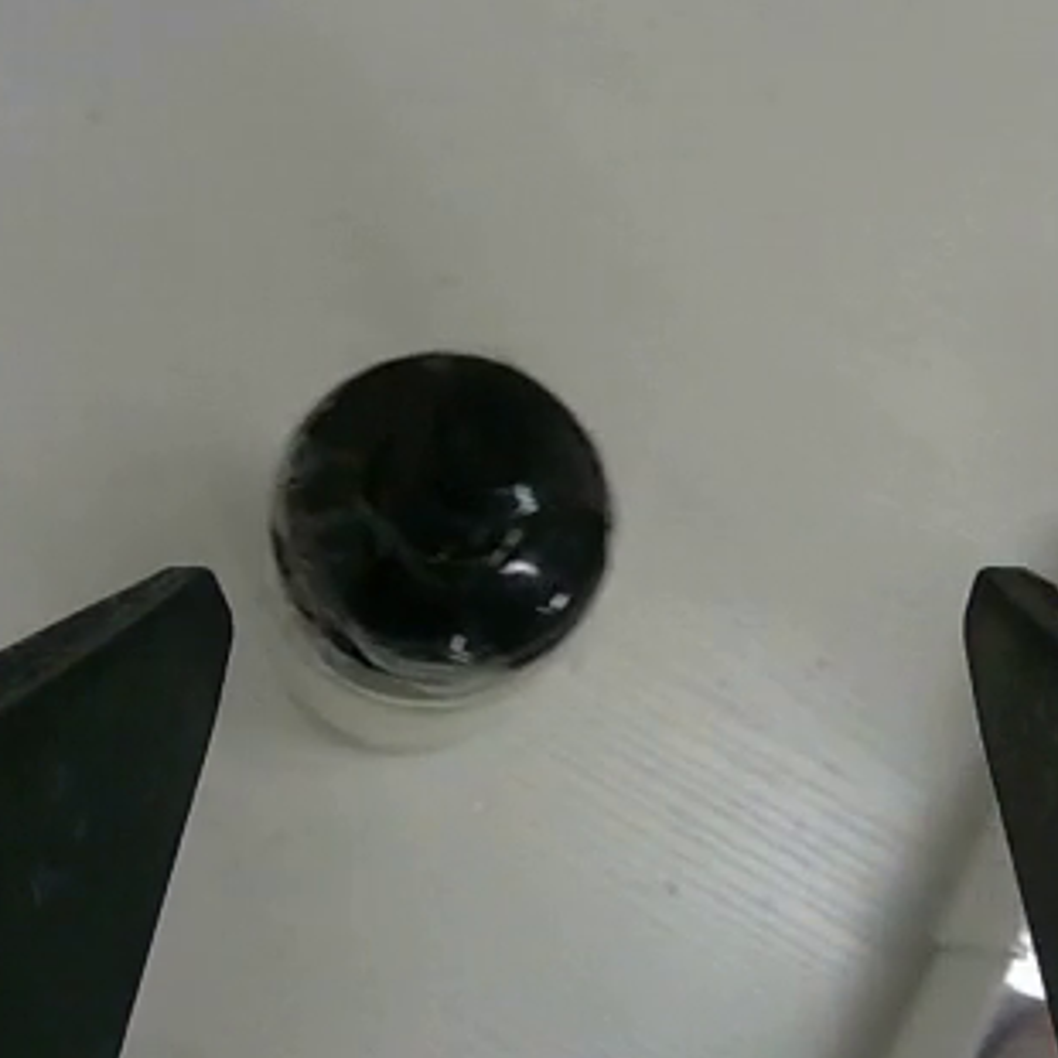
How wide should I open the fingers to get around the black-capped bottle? around 2.2 inches
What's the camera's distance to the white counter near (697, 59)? around 15.4 inches
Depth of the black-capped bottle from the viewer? around 8.2 inches
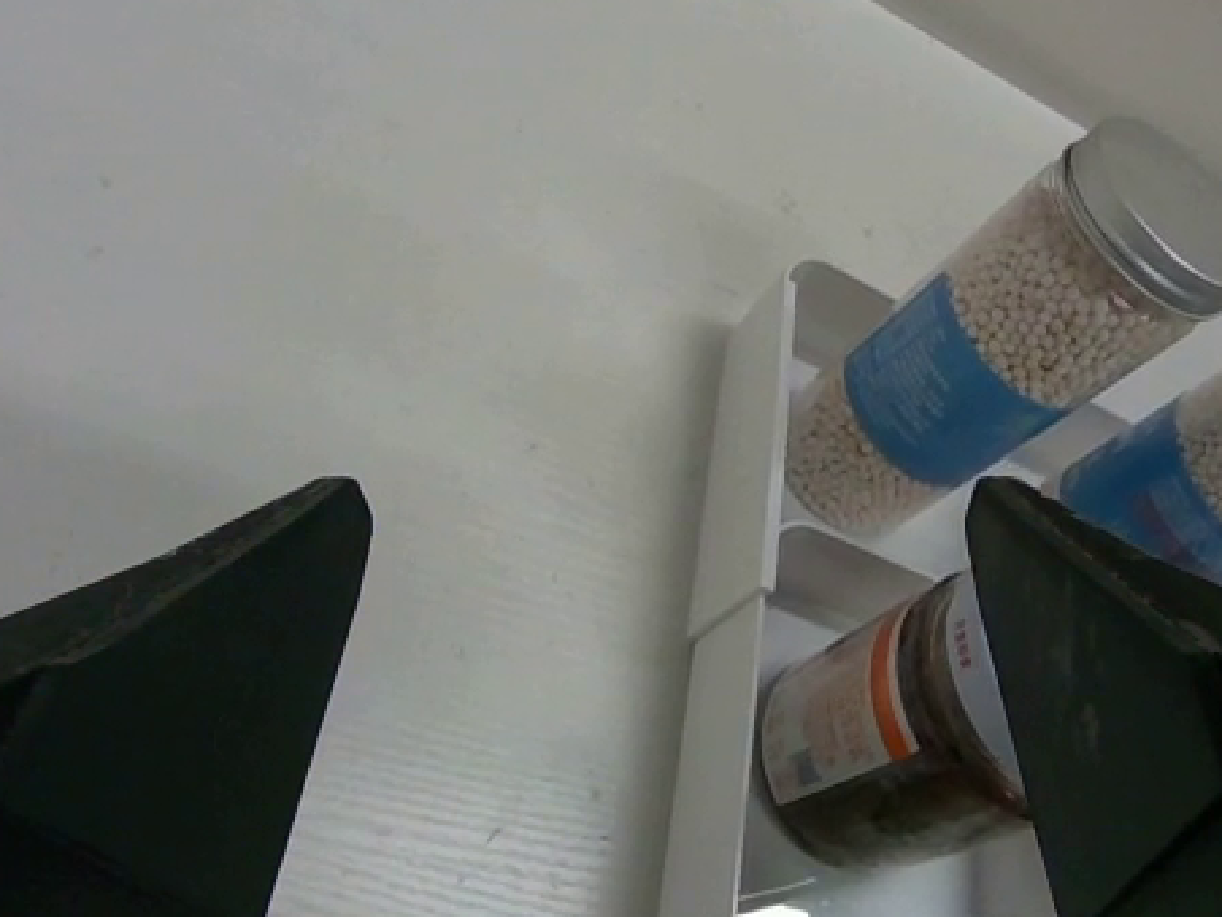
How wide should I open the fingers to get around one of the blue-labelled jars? around 2.2 inches
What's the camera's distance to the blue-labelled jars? around 11.1 inches
